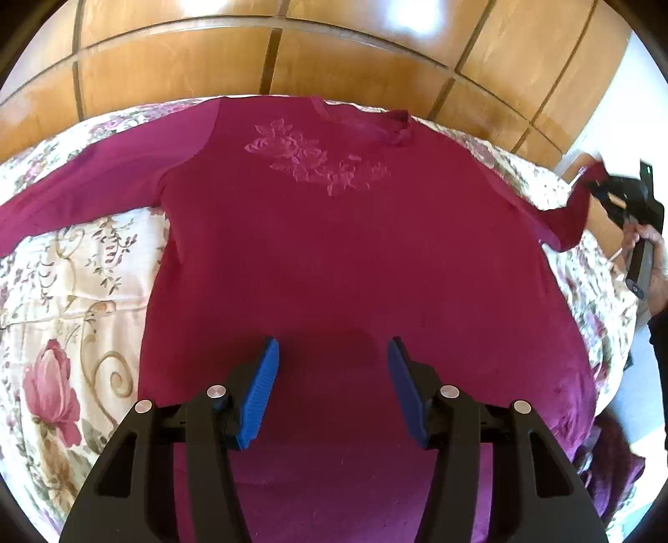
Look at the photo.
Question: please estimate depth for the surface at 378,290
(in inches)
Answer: Approximately 6 in.

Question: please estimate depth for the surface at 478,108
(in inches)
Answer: Approximately 19 in.

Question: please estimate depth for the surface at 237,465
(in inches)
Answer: Approximately 3 in.

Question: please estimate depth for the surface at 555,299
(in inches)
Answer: Approximately 8 in.

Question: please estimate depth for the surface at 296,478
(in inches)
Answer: Approximately 4 in.

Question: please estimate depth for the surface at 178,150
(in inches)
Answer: Approximately 7 in.

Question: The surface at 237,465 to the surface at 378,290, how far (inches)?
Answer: Roughly 5 in.

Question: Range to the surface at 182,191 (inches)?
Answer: Looks like 6 in.

